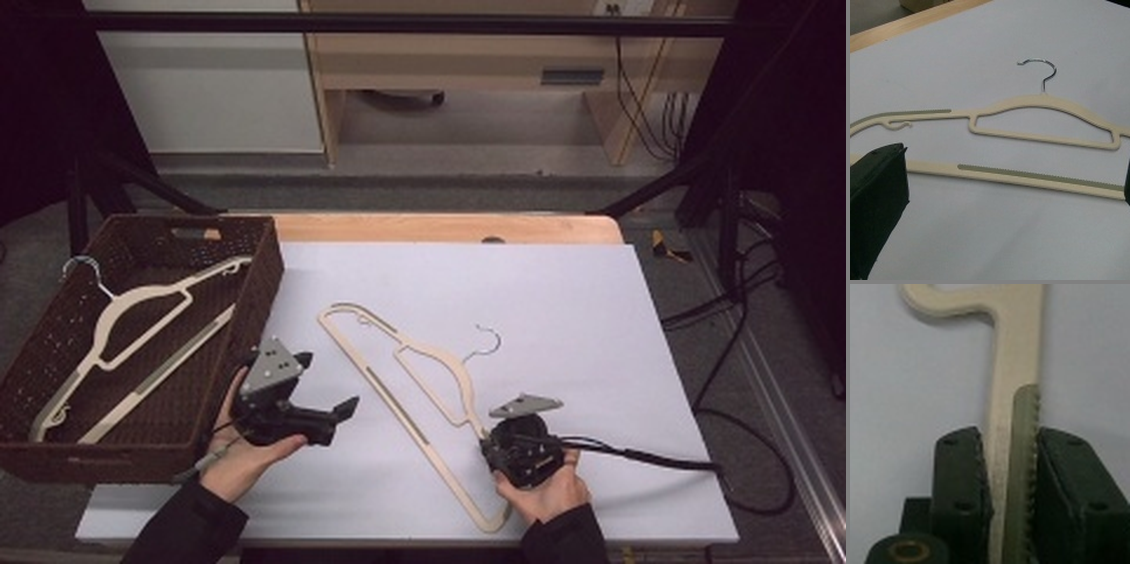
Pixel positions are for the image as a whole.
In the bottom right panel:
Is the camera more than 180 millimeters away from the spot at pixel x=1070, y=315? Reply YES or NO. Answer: NO.
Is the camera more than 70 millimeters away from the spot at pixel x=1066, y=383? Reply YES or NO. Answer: YES.
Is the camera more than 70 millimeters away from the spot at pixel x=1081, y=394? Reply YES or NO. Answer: YES.
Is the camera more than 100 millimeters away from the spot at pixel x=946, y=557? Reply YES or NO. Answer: NO.
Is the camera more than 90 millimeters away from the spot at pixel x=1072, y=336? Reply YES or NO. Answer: YES.
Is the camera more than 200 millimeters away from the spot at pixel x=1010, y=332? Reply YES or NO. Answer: NO.
